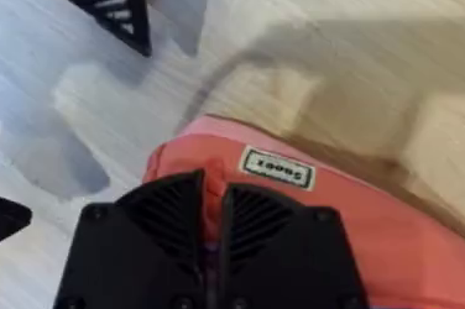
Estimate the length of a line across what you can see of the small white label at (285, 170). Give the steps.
Real span ≈ 3.5 cm
Opposite edges: (241, 157), (313, 179)
Span in pixels = √((313 − 241)² + (179 − 157)²) = 75 px
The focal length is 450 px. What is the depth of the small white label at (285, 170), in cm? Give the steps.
Distance = focal length × real span ÷ span in pixels = 450 × 3.5 ÷ 75 = 21.0 cm
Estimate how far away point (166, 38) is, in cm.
26.2
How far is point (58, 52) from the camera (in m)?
0.278
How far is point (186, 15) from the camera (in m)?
0.258
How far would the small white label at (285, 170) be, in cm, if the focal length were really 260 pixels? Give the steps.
Distance = focal length × real span ÷ span in pixels = 260 × 3.5 ÷ 75 = 12.1 cm
